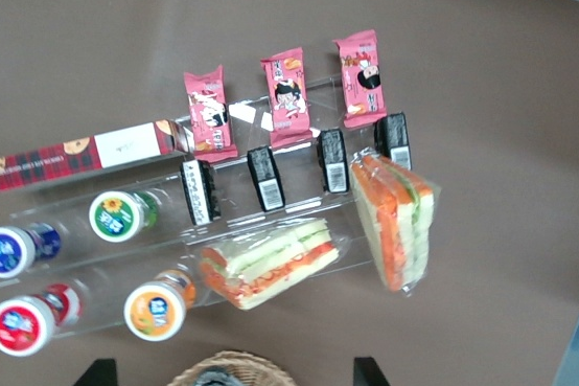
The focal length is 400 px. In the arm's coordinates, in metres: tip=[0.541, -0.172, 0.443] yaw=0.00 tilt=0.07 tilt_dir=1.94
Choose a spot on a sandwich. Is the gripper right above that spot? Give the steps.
Sandwich: at (254, 267)
Spot straight below the gripper: (261, 266)
Offset right in the picture ≈ -0.006 m
Offset up in the picture ≈ -0.001 m
Picture right, in the arm's axes = (cos(yaw), sin(yaw)) = (cos(0.00), sin(0.00)) = (1.000, 0.000)
Picture up, in the arm's axes = (-sin(yaw), cos(yaw)) = (0.000, 1.000)
Move = offset right · picture right + offset up · picture up = -0.006 · (1.000, 0.000) + (-0.001) · (0.000, 1.000) = (-0.006, -0.001) m
Target = tip + move = (0.541, -0.172) + (-0.006, -0.001) = (0.535, -0.173) m
Distance to move = √((-0.006)² + (-0.001)²) = 0.006 m
Lined up (within 0.02 m)? 0.006 < 0.02, so yes
